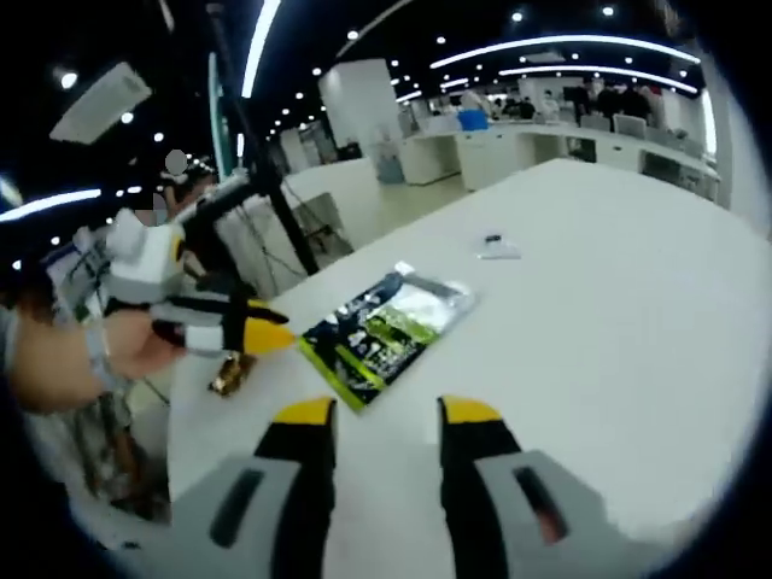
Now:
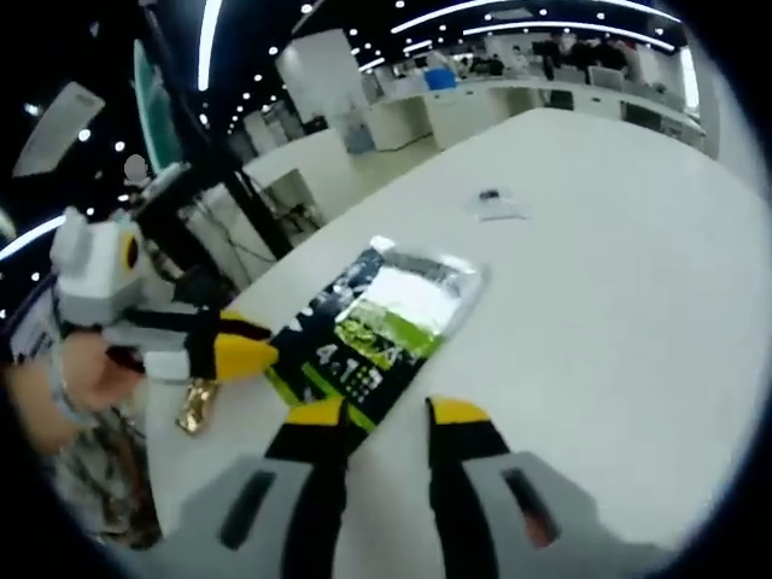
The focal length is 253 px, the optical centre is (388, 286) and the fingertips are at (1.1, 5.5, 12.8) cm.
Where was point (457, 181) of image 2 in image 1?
[472, 224]
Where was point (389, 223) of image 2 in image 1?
[409, 254]
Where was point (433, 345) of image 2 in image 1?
[433, 338]
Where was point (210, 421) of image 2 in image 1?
[243, 386]
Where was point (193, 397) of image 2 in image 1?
[232, 366]
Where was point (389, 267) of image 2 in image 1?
[408, 285]
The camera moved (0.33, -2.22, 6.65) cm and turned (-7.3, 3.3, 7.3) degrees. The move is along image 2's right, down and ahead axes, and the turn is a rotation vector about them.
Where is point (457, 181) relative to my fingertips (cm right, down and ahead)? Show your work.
Match in image 1: (472, 224)
Lens distortion: small
Corrected for the turn = (472, 224) rotated by (7.3, -3.3, -7.3) degrees = (449, 180)
Shift in x = 449 − 457 = -8 px, too small to triangulate
Depth ≈ 28.7 cm
Right of the camera ≈ 8.7 cm
Down from the camera ≈ -13.2 cm
Offset = (right, down, depth) − fingertips = (8.7, -13.2, 28.7) − (1.1, 5.5, 12.8) = (7.6, -18.7, 15.9) cm
Between the fingers? no
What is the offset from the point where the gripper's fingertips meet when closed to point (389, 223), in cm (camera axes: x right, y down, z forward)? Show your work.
Match in image 1: (409, 254)
Lens distortion: small
Corrected for the turn = (409, 254) rotated by (7.3, -3.3, -7.3) degrees = (388, 219)
Shift in y = 219 − 223 = -4 px, too small to triangulate
Depth ≈ 26.6 cm
Right of the camera ≈ 0.1 cm
Down from the camera ≈ -6.8 cm
Offset = (right, down, depth) − fingertips = (0.1, -6.8, 26.6) − (1.1, 5.5, 12.8) = (-1.0, -12.3, 13.8) cm
Between the fingers? no
